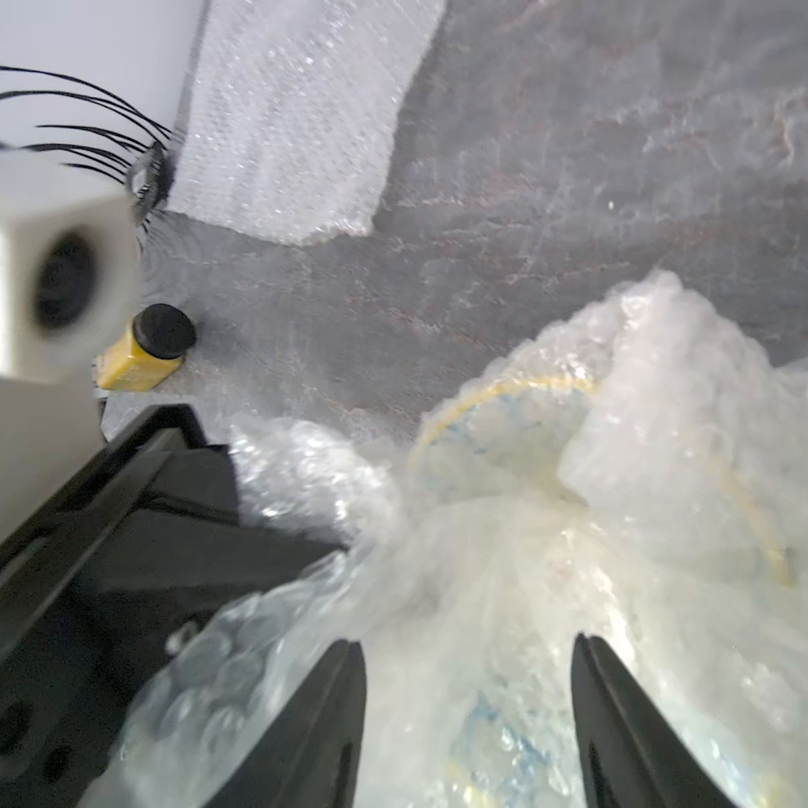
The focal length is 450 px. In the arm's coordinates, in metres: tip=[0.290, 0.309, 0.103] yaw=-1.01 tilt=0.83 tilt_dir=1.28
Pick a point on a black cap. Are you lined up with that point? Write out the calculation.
Black cap: pixel (152, 343)
Where the gripper would land if it went straight down: (617, 573)
Error right in the image ≈ -0.367 m
Error up in the image ≈ 0.127 m
Image right, in the arm's axes = (cos(yaw), sin(yaw)) = (cos(-1.01), sin(-1.01)) = (0.532, -0.847)
Image up, in the arm's axes = (-sin(yaw), cos(yaw)) = (0.847, 0.532)
Move = error right × image right + error up × image up = -0.367 × (0.532, -0.847) + 0.127 × (0.847, 0.532) = (-0.088, 0.378) m
Target = tip + move = (0.290, 0.309) + (-0.088, 0.378) = (0.202, 0.687) m
Distance to move = √((-0.088)² + 0.378²) = 0.388 m
Lined up (within 0.02 m)? 0.388 ≥ 0.02, so no
